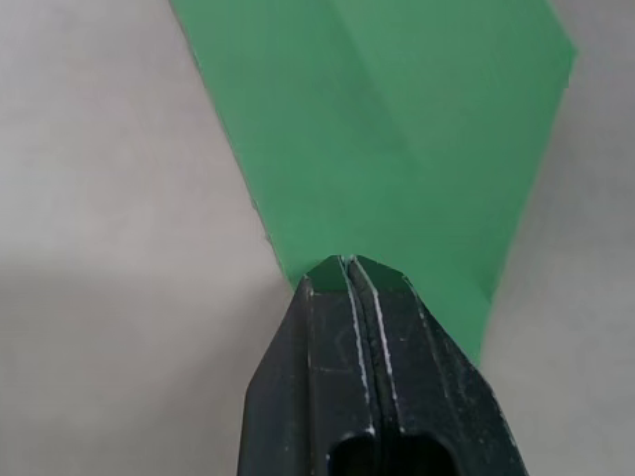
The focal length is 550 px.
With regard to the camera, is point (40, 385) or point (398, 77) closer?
point (40, 385)

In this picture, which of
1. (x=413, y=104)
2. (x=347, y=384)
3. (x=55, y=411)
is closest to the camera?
(x=347, y=384)

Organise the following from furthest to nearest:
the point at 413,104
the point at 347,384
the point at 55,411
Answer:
the point at 413,104 → the point at 55,411 → the point at 347,384

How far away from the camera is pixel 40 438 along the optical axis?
3.48 inches

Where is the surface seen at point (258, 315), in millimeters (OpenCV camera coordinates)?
(-11, 14, 102)

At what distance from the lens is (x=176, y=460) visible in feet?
0.295

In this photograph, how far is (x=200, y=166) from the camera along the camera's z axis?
113 mm

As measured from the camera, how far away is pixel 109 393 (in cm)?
9.3

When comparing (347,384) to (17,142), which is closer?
(347,384)

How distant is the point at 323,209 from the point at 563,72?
75mm

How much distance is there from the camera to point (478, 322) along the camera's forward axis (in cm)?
10.3

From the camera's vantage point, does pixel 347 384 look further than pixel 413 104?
No

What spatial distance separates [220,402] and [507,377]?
0.054m

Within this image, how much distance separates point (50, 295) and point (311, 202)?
0.052 m

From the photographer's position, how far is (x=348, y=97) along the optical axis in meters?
0.118

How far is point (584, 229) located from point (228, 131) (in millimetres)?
80

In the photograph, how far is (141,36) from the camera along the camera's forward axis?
0.126 meters

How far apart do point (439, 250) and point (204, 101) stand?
0.196 feet

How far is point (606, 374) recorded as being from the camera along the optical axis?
0.107 meters

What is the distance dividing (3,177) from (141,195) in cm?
2.8

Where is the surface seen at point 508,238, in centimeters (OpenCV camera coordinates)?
(3.9, 0.0, 11.1)

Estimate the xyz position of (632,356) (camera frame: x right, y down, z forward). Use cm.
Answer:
(6.4, 2.4, 11.0)

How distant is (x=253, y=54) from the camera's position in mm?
120
